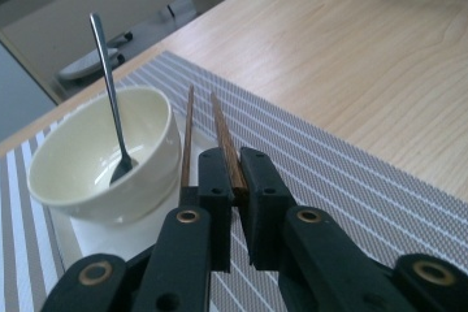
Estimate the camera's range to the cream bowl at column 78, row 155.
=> I'd estimate 24.8 centimetres.
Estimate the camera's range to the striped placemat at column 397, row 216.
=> I'd estimate 17.2 centimetres.
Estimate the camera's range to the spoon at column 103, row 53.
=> I'd estimate 25.4 centimetres.
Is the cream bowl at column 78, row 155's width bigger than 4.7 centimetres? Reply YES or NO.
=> YES.
